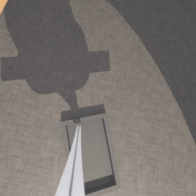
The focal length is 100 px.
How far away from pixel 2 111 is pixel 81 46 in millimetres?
148

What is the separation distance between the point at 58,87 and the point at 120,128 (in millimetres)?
113

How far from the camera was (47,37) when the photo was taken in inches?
5.98

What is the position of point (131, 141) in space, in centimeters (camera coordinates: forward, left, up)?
(16.2, -5.0, -6.7)

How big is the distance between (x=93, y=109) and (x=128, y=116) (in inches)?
2.22

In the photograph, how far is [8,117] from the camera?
0.125 metres

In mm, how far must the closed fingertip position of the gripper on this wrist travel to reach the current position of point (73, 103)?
38

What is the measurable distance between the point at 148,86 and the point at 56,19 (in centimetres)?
18.8

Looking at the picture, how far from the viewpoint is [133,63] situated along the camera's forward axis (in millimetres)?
181

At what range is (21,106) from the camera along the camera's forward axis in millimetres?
131

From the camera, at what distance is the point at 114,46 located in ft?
0.583

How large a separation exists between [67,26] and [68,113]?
139 millimetres

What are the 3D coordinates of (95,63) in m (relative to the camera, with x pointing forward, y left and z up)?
(0.165, 0.005, 0.055)

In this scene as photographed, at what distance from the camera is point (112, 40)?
0.584ft

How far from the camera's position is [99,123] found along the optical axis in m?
0.151

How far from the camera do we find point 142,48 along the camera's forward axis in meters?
0.190

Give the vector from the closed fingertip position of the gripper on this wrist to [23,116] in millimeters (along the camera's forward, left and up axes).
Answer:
(-2, 77, 14)

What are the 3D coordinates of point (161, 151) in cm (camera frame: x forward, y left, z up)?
(17.1, -9.8, -8.4)

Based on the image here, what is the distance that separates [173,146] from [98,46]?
205 mm

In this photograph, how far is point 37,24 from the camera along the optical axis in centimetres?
15.1
